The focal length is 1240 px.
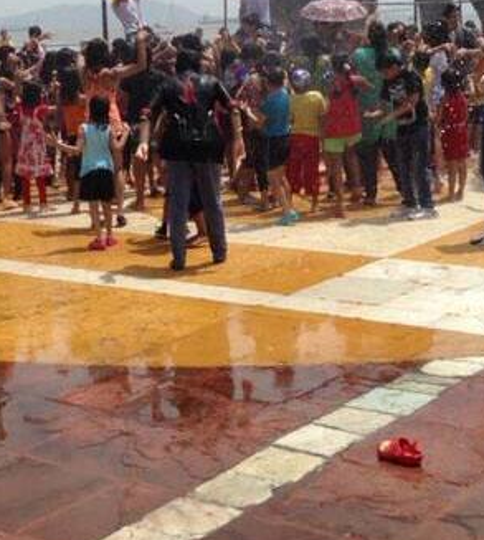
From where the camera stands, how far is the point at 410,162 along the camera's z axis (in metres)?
11.1

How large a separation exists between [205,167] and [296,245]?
4.31 feet

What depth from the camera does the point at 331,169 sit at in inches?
449

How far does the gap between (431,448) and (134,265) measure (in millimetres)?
4448

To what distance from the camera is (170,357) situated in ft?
22.4

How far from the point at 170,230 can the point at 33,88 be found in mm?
3728

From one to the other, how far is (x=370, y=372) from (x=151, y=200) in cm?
661

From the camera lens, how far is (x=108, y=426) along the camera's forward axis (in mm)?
5701

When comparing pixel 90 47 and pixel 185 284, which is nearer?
pixel 185 284

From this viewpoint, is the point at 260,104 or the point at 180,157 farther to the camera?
the point at 260,104

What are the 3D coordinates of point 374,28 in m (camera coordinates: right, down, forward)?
(1.18, -2.16, 11.07)

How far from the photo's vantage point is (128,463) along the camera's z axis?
522 cm

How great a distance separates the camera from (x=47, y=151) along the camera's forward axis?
1255 centimetres

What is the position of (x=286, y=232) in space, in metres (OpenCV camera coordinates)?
(0.38, -0.32, 10.56)

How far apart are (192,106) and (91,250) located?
1810 millimetres

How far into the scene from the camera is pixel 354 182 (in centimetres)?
1209

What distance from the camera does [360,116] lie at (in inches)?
452

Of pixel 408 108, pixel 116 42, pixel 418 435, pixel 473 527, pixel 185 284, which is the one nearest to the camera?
pixel 473 527

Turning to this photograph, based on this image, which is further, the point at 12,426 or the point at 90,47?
the point at 90,47

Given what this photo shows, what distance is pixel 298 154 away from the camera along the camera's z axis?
11641 mm

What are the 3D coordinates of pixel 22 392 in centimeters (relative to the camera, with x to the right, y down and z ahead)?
(-112, 62, 627)

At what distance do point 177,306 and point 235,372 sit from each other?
1.56 meters

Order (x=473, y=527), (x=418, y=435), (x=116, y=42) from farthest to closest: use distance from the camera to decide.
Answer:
(x=116, y=42) → (x=418, y=435) → (x=473, y=527)
